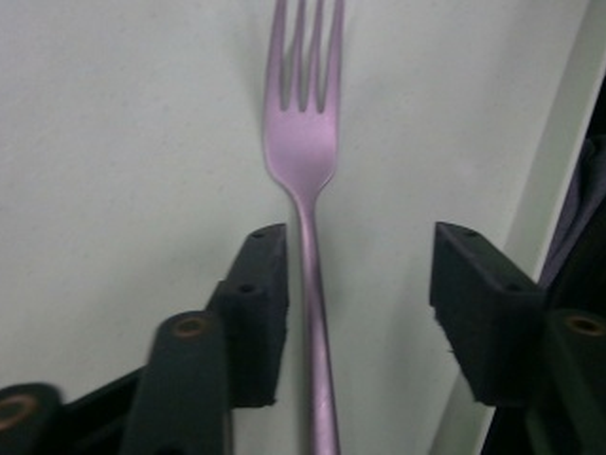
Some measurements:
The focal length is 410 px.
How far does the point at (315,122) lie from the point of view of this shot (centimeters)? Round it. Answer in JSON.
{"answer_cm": 13}

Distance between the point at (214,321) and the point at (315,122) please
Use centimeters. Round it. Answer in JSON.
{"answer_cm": 8}

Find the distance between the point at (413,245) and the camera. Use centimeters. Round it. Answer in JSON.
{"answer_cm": 14}

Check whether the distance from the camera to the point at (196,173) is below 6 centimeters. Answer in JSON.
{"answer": false}

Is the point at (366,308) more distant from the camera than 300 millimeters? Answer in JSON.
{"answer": false}

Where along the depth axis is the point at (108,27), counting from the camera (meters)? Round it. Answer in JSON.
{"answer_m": 0.12}

